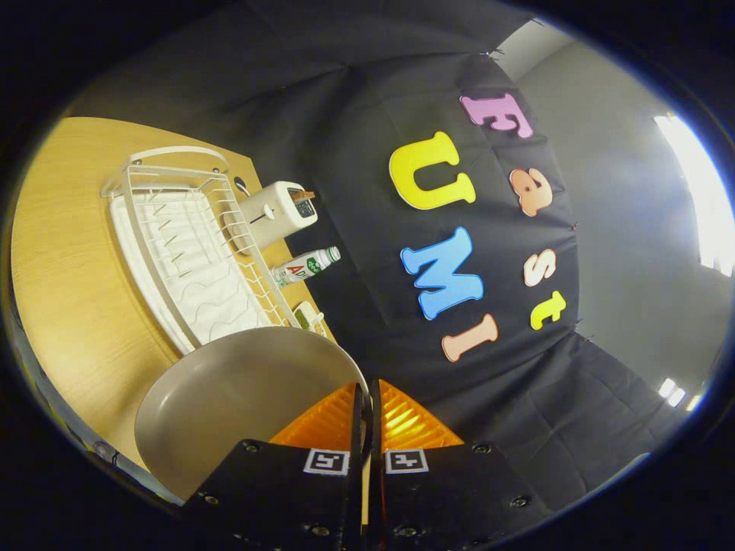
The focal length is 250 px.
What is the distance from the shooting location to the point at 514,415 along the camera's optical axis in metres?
0.83

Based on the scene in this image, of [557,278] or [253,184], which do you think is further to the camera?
[557,278]

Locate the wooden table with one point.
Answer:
[67,268]

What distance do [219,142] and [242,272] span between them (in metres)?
0.70

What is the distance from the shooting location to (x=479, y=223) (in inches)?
36.41

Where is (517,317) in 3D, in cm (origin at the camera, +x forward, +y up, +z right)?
(103.3, -22.2, 71.8)

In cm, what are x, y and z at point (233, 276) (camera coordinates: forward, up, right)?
(43.9, 0.0, -25.8)

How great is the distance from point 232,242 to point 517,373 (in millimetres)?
1344

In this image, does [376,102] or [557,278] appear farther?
[557,278]

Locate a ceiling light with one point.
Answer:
[698,191]

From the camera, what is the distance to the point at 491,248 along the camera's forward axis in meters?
0.95

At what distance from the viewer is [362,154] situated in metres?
0.83

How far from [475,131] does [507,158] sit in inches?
7.79

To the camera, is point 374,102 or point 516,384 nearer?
point 374,102

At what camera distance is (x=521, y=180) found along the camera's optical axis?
893 mm

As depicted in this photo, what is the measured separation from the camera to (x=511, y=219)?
93.0 cm

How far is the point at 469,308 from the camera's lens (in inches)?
39.41

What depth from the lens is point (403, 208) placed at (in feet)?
2.93

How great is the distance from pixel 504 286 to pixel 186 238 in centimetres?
112.9
